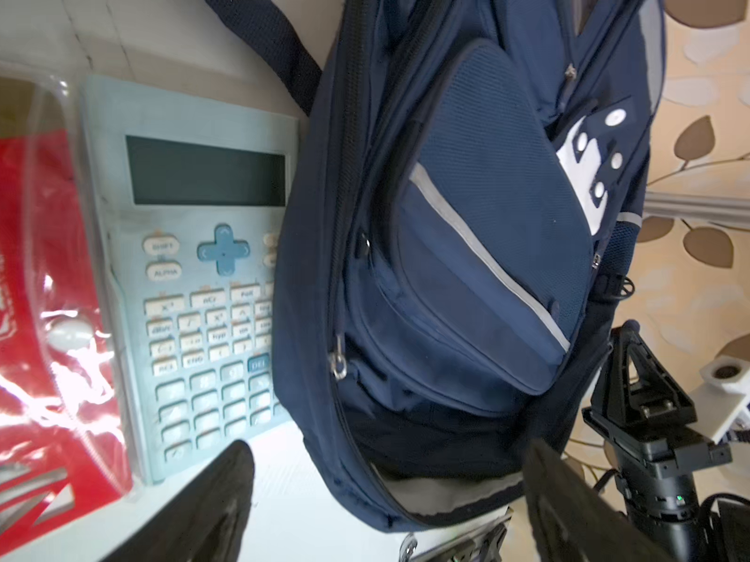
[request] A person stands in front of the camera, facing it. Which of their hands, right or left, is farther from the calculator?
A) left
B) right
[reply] A)
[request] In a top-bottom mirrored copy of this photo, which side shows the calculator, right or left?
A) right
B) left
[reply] B)
